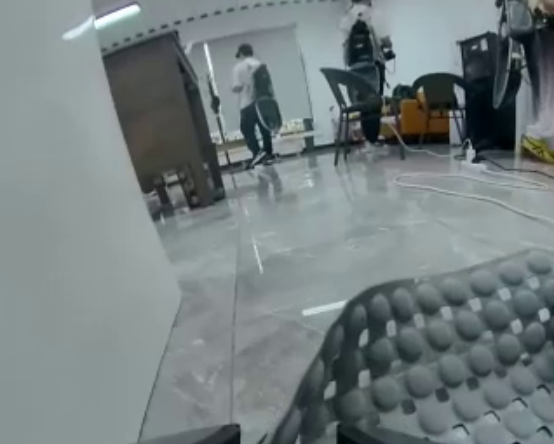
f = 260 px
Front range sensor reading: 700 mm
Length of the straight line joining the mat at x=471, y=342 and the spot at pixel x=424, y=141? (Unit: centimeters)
356.1 centimetres.
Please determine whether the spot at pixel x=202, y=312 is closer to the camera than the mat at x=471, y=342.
No.
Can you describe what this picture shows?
A tilted, low view across a shiny tiled floor shows a bumpy grey object up close, with two people, chairs, a dark cabinet and cables further back.
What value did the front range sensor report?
700 mm
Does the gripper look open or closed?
It looks open
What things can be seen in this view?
People, chairs, a cabinet, cables, a bumpy grey mat-like object
